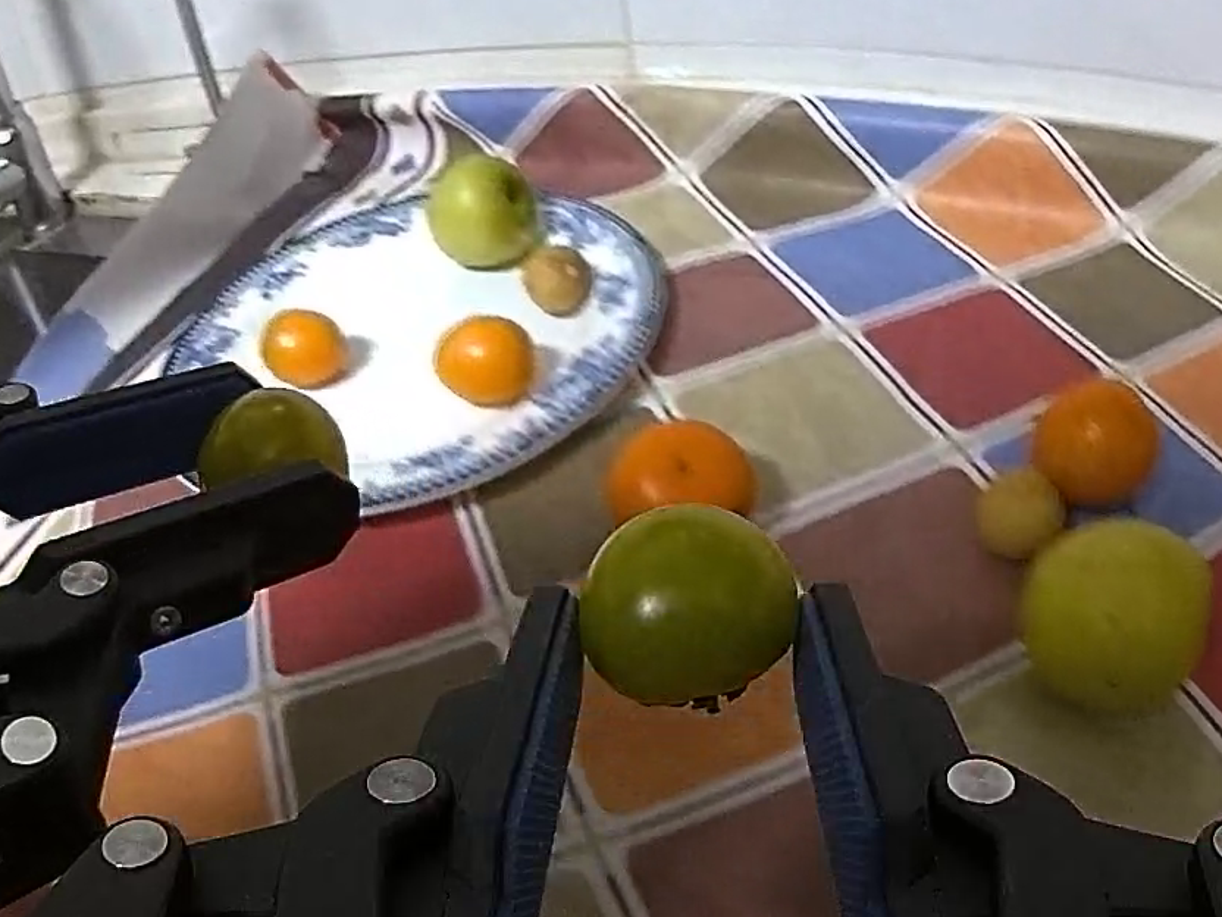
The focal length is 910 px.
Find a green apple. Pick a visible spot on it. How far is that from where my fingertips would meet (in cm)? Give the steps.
Where the fingertips would meet: pixel (694, 616), depth ~ 12.9 cm
Green apple: pixel (482, 207), depth ~ 37.8 cm
Forward = object depth - fingertip depth = 37.8 - 12.9 = 24.9 cm
Right of the fingertips ~ -8.9 cm
Down from the fingertips ~ -10.5 cm
Straight-line distance = sqrt(forward**2 + right**2 + down**2) = sqrt(24.9**2 + (-8.9)**2 + (-10.5)**2) = 28.5 cm
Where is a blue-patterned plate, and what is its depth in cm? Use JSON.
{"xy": [376, 274], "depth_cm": 40.8}
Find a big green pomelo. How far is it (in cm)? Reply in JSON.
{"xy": [1118, 598], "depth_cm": 18.8}
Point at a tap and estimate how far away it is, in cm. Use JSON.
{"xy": [16, 180], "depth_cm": 54.8}
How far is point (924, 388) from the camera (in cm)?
31.4
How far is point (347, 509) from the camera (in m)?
0.14
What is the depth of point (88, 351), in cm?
40.5
